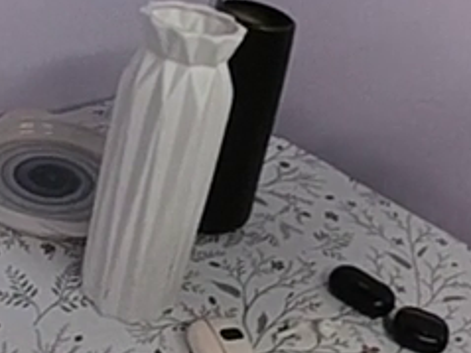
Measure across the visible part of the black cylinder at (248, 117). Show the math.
Physical span: about 21.6 cm
Edges: (240, 226), (257, 2)
Span in pixels = sqrt((257 - 240)^2 + (226 - 2)^2) = 225 px
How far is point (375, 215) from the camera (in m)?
0.76
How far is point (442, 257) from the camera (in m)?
0.71
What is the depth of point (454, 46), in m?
0.77
